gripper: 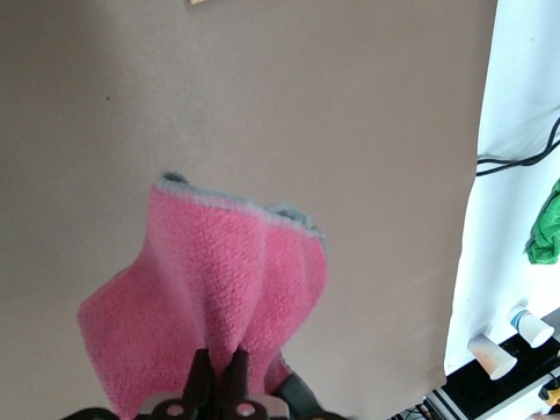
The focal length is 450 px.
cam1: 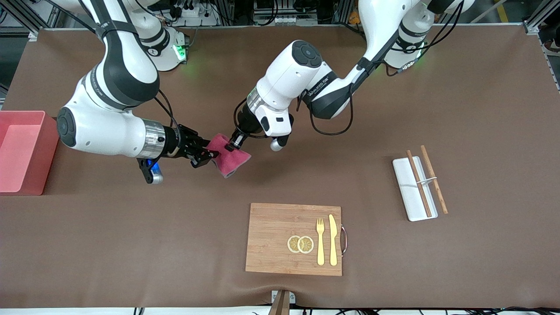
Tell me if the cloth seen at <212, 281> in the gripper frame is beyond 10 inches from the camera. No.
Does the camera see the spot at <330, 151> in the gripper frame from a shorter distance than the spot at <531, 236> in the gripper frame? Yes.
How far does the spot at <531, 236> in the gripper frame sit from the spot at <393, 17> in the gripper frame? About 24.8 inches.
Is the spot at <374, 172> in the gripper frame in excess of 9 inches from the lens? Yes.
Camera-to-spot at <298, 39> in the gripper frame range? About 16.9 inches.
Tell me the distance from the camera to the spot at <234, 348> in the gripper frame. About 5.8 inches.
